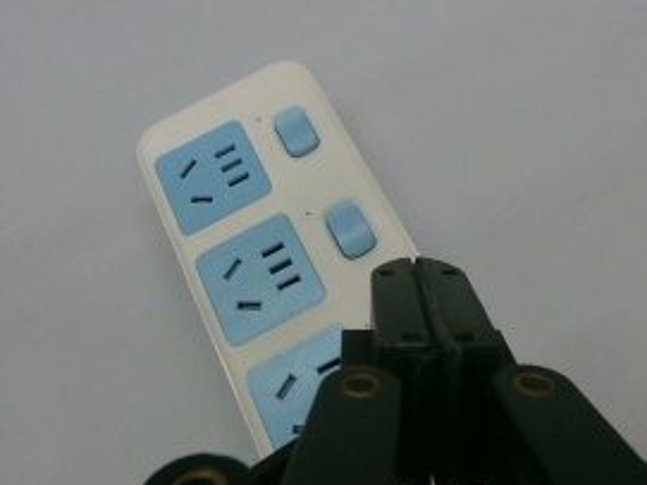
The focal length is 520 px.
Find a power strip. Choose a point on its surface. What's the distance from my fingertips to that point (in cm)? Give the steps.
Where the fingertips would meet: pixel (416, 300), depth ≈ 11.4 cm
Power strip: pixel (237, 252), depth ≈ 16.8 cm
Forward = object depth - fingertip depth = 16.8 - 11.4 = 5.4 cm
Right of the fingertips ≈ -5.3 cm
Down from the fingertips ≈ -1.2 cm
Total distance = √(forward² + right² + down²) = √(5.4² + (-5.3)² + (-1.2)²) = 7.7 cm
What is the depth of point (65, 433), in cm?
18.5
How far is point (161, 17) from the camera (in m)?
0.241
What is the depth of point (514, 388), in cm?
7.1
